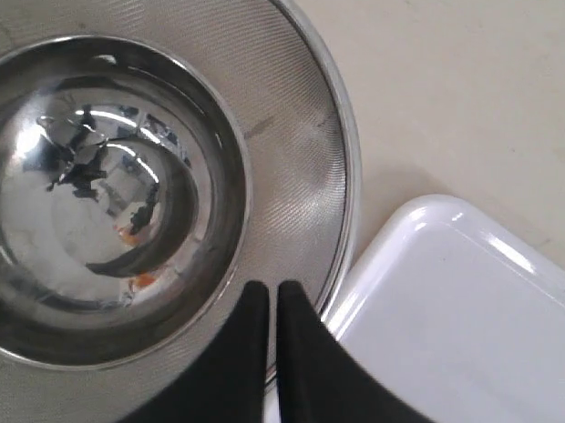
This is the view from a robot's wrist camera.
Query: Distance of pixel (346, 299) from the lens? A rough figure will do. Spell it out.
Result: two hundred forty-two millimetres
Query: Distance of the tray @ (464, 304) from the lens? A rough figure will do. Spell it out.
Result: two hundred forty-seven millimetres
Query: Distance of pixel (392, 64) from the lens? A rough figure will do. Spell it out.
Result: two hundred sixty-two millimetres
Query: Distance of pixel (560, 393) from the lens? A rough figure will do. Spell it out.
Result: two hundred forty-two millimetres
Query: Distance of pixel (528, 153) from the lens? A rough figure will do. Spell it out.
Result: two hundred fifty-six millimetres
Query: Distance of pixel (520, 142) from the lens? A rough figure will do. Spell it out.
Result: two hundred fifty-six millimetres
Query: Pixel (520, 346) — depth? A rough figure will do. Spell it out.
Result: two hundred forty-five millimetres
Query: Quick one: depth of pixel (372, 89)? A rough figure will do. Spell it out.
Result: two hundred sixty millimetres
